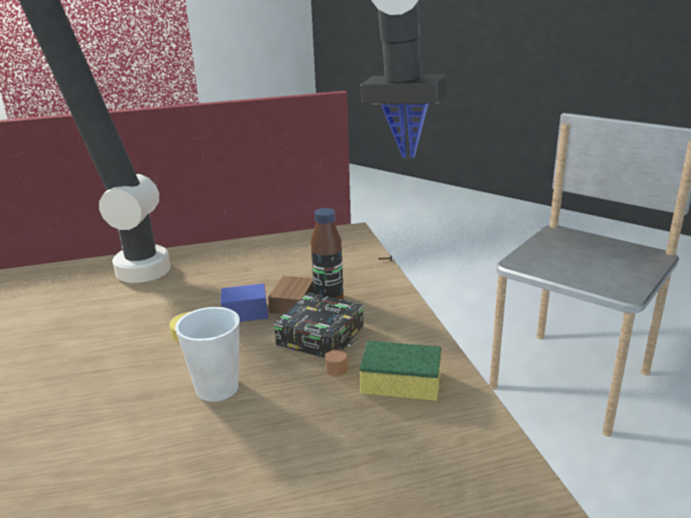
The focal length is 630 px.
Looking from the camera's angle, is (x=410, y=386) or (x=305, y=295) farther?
(x=305, y=295)

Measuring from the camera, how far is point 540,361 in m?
2.273

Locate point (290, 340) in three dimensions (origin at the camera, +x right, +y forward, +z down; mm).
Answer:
(-76, 881, 113)

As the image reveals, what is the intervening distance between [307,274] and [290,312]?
197mm

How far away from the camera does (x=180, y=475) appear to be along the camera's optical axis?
67.9 centimetres

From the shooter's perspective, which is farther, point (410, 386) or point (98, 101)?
point (98, 101)

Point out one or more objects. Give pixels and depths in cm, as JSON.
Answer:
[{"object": "cup", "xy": [212, 353], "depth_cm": 74.9}, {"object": "cylinder", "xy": [336, 363], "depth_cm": 81.8}]

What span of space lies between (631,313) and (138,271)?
1.312 metres

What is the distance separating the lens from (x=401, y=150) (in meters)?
0.970

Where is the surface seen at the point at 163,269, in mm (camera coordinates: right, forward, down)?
(-314, 1097, 19)

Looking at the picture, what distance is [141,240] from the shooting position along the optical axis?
106.8cm

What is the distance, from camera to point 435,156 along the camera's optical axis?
3.977 m

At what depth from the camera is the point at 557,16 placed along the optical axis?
320.9 cm

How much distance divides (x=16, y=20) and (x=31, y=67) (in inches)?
5.93

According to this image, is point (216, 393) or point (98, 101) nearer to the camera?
point (216, 393)

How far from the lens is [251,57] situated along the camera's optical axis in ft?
12.766

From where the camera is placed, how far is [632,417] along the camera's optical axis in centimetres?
199.0

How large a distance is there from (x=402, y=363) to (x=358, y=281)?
0.301 meters
